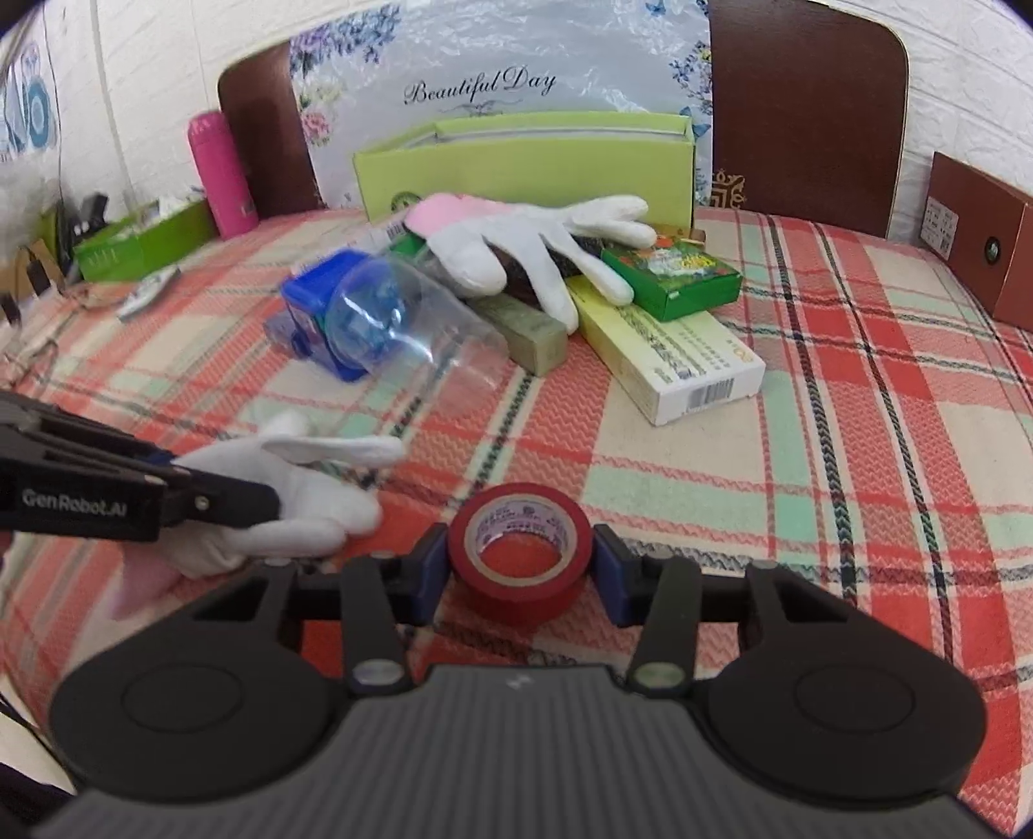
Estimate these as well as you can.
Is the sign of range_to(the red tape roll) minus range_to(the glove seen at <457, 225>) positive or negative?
negative
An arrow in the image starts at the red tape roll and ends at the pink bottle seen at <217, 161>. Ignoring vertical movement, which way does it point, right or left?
left
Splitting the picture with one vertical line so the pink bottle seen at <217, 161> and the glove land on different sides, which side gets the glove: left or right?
right
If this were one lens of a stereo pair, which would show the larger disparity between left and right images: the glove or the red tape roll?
the red tape roll
